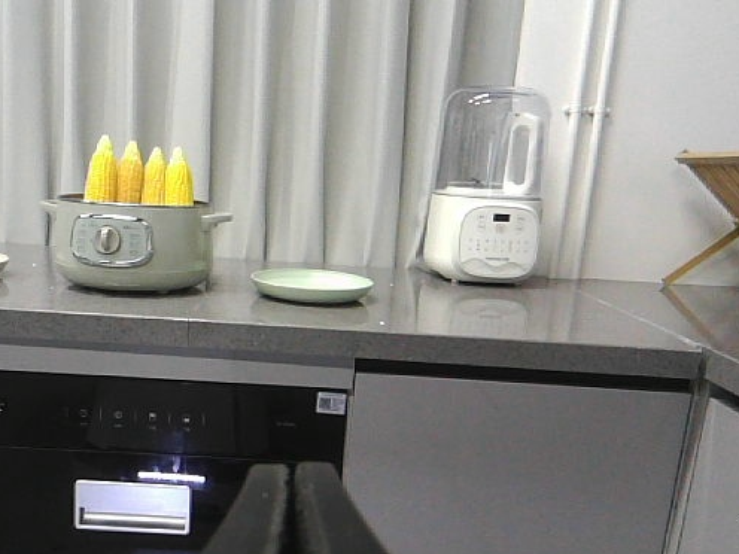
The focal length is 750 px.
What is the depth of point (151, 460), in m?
1.048
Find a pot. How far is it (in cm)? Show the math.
Pixel: (110, 246)
Endpoints: (51, 239), (210, 250)
Apparent size = √((210 − 51)² + (250 − 239)²) = 159 px
Actual size ≈ 23.7 cm
Depth = focal length × actual size ÷ apparent size = 750 × 23.7 ÷ 159 = 111.8 cm
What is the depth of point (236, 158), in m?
1.586
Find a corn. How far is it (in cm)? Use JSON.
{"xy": [102, 177], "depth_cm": 119.0}
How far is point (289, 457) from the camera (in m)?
1.045
